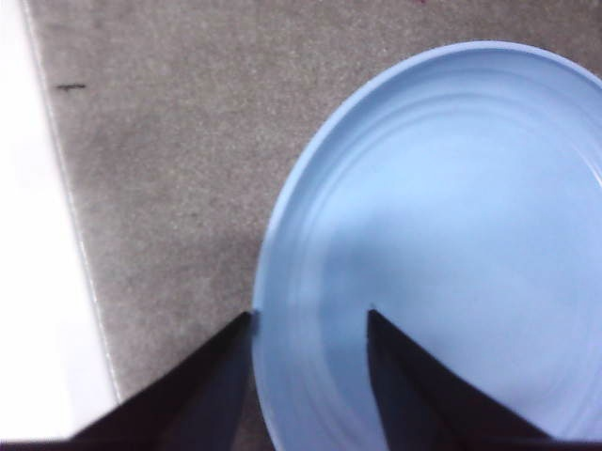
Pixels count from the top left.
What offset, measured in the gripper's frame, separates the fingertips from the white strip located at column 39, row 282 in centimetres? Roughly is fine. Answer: Left: 9 centimeters; up: 1 centimeter; forward: 1 centimeter
